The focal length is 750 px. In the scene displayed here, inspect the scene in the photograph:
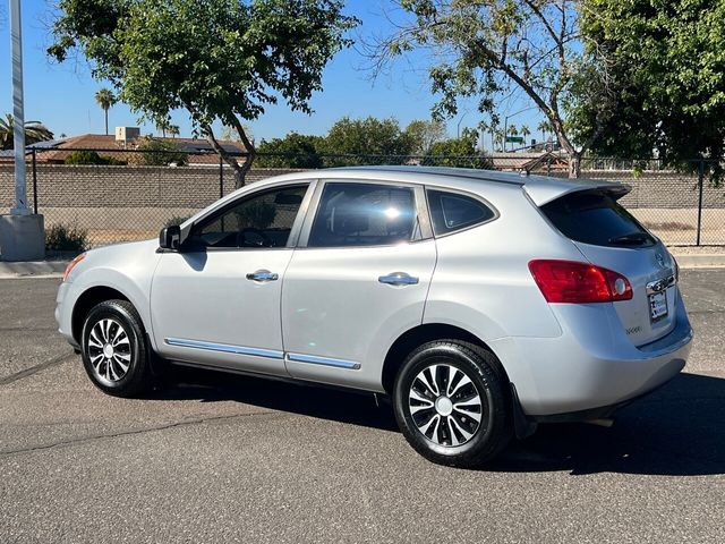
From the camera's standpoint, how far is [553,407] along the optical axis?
4.14m

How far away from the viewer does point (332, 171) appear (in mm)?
5105

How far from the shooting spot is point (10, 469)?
14.5 ft

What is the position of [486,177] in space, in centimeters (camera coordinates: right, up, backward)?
(80, 61, -484)

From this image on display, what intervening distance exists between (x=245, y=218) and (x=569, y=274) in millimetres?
2374

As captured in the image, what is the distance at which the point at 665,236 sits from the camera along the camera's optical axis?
22.6 metres

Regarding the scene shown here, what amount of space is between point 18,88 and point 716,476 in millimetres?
12837

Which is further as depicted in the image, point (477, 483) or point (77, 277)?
point (77, 277)

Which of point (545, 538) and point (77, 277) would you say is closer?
point (545, 538)

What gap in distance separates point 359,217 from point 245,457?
167 centimetres

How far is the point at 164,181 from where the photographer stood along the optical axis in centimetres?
3028

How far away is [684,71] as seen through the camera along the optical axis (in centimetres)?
1345

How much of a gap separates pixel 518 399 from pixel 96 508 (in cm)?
232

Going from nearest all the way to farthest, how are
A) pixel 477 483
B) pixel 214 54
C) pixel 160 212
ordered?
pixel 477 483, pixel 214 54, pixel 160 212

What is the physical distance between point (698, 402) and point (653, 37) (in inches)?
407

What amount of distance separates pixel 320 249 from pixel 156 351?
1.60 metres

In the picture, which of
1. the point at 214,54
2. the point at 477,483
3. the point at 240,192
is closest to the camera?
the point at 477,483

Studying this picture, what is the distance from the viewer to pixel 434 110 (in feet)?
52.0

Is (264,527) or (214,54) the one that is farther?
(214,54)

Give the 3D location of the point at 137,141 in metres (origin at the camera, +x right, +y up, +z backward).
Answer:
(-18.68, 10.87, -62.66)

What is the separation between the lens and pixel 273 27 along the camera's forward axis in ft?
45.7

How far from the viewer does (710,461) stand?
4.60 meters

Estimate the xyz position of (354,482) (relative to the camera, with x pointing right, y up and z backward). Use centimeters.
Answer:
(-5, -119, -428)
